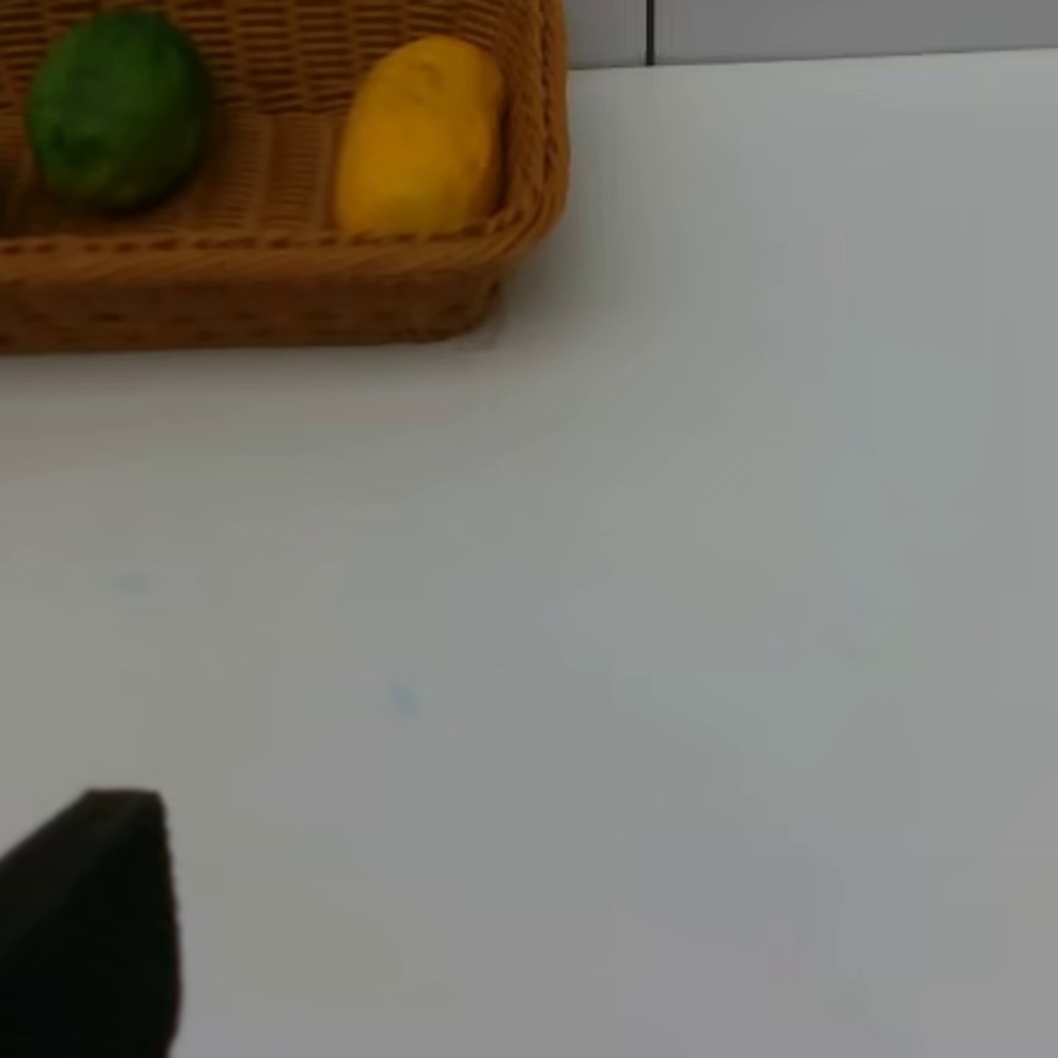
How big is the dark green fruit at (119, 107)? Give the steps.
Actual span ≈ 7.6 cm
Endpoints: (119, 10), (119, 211)
Span in the image = 211 − 10 = 201 px
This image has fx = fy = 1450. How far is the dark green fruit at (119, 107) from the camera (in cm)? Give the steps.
Distance from the camera = focal length × actual span / span in the image = 1450 × 7.6 / 201 = 54.8 cm
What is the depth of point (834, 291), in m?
0.551
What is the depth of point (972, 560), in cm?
46.1
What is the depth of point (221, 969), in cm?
37.4
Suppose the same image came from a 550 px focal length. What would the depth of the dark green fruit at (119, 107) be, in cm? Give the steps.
Distance from the camera = focal length × actual span / span in the image = 550 × 7.6 / 201 = 20.8 cm
